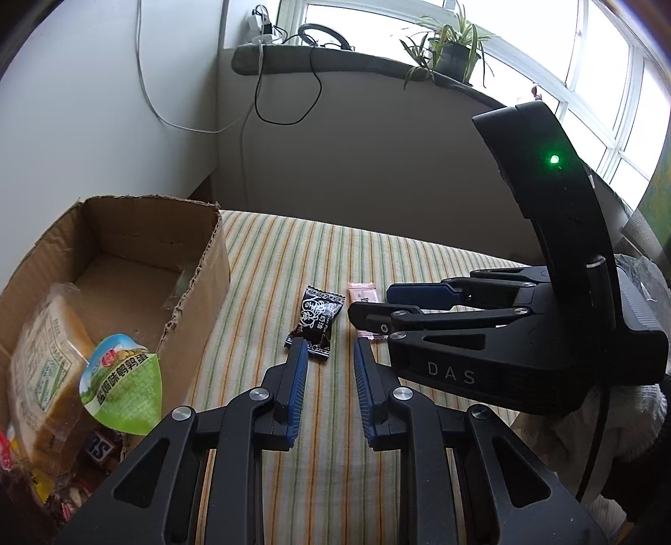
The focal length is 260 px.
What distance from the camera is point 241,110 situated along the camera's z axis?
0.471 metres

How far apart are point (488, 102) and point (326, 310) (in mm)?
621

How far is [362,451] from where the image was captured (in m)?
0.121

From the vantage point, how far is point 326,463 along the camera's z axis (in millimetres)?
113

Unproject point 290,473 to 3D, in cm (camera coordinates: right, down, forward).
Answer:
(-2.1, 10.2, 10.6)

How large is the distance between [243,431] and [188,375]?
0.265 ft

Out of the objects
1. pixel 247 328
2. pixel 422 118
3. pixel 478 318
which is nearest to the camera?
pixel 478 318

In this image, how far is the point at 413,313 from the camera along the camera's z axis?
13.0cm

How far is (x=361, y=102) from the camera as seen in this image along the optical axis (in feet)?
1.503

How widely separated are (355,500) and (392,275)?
17.3 cm

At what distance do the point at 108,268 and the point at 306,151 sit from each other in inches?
19.48

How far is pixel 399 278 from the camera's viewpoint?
0.705ft

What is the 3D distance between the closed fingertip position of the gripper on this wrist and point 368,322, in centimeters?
3.3

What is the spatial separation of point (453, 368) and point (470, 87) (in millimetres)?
637

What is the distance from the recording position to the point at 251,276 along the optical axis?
0.193 meters

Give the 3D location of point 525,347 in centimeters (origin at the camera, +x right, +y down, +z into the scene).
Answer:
(6.3, 2.2, 6.4)

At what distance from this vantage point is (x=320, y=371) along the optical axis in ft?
0.495

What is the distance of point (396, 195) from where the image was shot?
61.2 centimetres

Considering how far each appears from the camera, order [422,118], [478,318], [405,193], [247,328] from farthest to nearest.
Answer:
[405,193]
[422,118]
[247,328]
[478,318]

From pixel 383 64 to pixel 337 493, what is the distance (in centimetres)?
63.9

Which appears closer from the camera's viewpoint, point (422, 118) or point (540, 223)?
point (540, 223)

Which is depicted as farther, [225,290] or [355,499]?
[225,290]

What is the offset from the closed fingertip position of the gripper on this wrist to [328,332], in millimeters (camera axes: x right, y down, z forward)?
(-1, -1, 32)

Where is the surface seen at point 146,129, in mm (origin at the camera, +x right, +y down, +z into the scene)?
(-285, -231, 271)

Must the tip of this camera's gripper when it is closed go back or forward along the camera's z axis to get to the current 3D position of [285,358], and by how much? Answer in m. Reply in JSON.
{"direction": "forward", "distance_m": 0.023}

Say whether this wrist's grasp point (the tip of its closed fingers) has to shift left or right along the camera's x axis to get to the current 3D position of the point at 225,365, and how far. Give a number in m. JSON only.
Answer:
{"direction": "left", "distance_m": 0.064}

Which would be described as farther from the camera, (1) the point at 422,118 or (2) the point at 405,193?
(2) the point at 405,193
